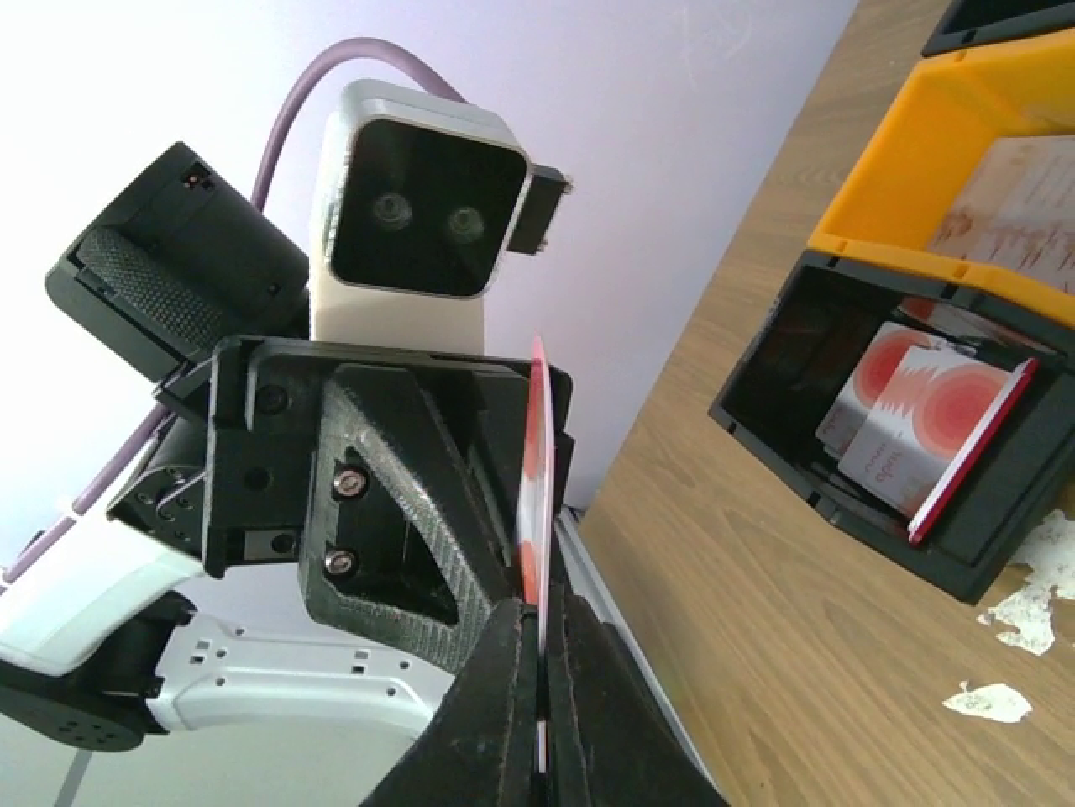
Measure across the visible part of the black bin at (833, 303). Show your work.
True size ~ 11.8 cm
Opposite edges: (839, 527), (980, 293)
Size in pixels = sqrt((980 - 839)**2 + (527 - 293)**2) = 273 px
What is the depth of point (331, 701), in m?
0.420
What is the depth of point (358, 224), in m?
0.151
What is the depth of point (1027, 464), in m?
0.275
